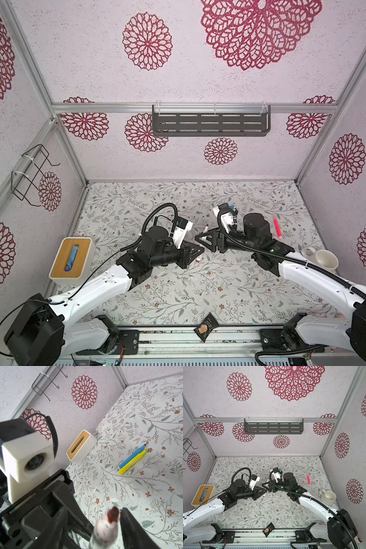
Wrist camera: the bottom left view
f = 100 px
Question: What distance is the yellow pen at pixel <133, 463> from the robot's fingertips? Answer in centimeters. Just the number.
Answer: 29.0

